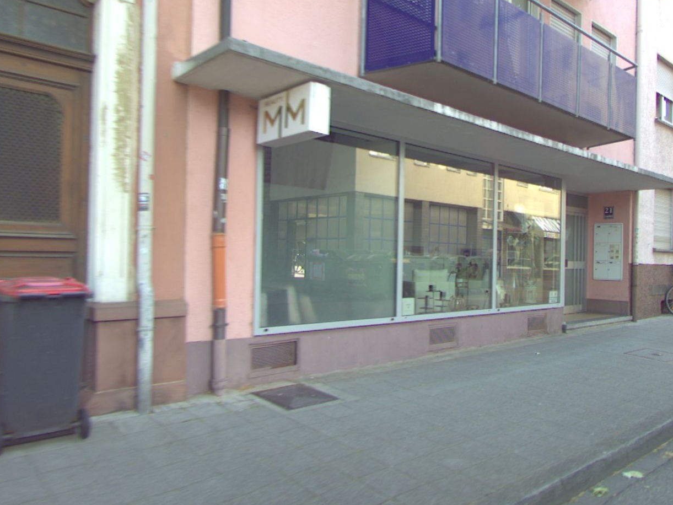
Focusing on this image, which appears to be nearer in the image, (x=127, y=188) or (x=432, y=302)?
(x=127, y=188)

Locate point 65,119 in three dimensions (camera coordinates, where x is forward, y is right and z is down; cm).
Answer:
(434, -216, -102)

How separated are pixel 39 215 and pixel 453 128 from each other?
14.2ft

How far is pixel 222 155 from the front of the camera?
15.9 feet

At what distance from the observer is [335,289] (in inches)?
236

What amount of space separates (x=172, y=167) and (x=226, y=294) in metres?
1.20

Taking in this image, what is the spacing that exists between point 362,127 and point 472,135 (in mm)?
1490

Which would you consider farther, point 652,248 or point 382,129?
point 652,248

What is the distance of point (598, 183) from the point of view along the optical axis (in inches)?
424

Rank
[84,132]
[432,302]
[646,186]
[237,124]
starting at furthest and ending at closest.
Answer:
[646,186] > [432,302] > [237,124] > [84,132]

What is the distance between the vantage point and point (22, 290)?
3.39 m

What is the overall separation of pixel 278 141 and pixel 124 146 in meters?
1.44

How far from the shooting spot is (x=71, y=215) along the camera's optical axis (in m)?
4.37

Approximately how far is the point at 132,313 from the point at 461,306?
588cm

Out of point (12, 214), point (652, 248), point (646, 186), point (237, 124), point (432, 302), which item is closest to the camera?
point (12, 214)

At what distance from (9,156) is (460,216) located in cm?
963

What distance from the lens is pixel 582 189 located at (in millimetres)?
11426

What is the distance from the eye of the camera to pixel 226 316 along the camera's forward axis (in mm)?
4920

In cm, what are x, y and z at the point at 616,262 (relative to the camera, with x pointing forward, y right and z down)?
(1130, 575, 20)

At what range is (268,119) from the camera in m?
5.24

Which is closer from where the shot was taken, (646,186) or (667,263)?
(646,186)

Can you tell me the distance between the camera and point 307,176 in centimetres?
621

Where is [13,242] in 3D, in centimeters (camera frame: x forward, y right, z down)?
(410, -243, -7)
